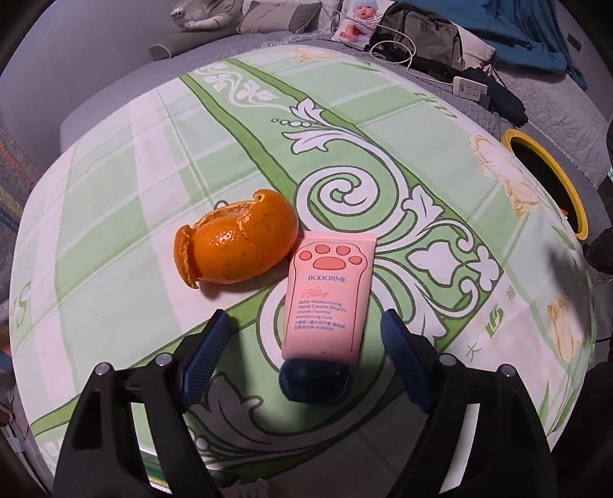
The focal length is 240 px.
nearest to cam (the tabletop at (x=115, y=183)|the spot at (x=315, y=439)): the spot at (x=315, y=439)
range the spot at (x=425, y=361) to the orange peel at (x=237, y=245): 9.6 cm
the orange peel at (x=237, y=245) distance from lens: 11.0 cm
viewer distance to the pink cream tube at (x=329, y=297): 11.4 cm
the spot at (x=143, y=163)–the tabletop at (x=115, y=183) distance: 3.6 cm
